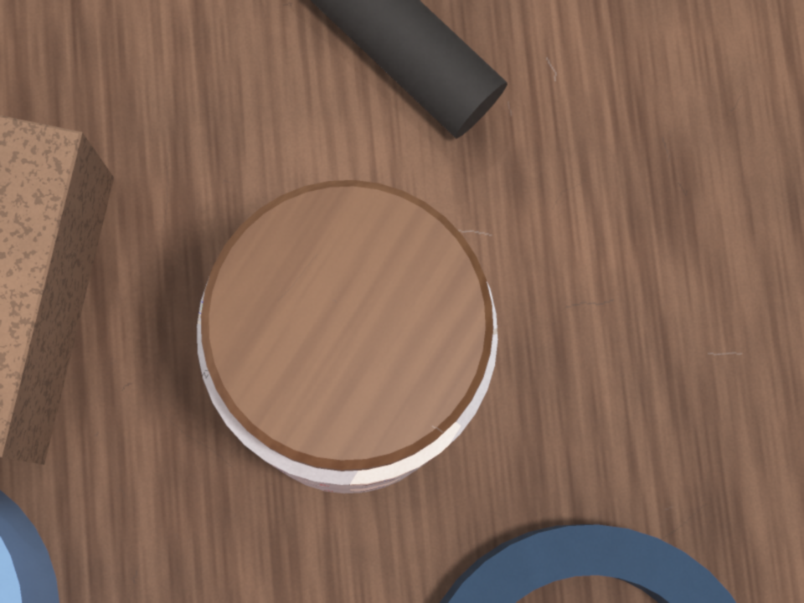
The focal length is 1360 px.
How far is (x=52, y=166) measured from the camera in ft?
1.292

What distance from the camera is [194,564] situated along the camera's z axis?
432 mm

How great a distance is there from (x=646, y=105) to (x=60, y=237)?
19.9cm

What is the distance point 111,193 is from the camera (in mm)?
449

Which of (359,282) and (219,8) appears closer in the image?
(359,282)

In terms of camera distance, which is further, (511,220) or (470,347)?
(511,220)

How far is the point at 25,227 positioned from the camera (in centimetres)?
39.1

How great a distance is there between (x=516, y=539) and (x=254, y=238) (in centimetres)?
16.6

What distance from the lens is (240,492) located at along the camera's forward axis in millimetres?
436

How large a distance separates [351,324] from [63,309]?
5.88 inches

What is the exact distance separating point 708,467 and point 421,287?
179 millimetres

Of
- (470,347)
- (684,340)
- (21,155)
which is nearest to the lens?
(470,347)

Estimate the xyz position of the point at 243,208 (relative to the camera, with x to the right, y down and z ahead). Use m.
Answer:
(-0.053, -0.031, 0.450)

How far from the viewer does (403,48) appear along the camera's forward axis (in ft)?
1.430

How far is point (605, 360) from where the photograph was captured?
44.7cm

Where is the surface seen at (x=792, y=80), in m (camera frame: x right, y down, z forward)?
(0.133, -0.075, 0.464)

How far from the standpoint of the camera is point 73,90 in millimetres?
454

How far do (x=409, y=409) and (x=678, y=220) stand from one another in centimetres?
18.9

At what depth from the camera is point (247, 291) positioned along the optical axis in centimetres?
30.0

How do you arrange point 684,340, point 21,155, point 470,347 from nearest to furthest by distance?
point 470,347
point 21,155
point 684,340

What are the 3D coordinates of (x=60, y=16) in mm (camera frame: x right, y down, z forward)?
(-115, -96, 458)

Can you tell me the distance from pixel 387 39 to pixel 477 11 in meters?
0.044

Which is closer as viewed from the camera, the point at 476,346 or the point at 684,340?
the point at 476,346
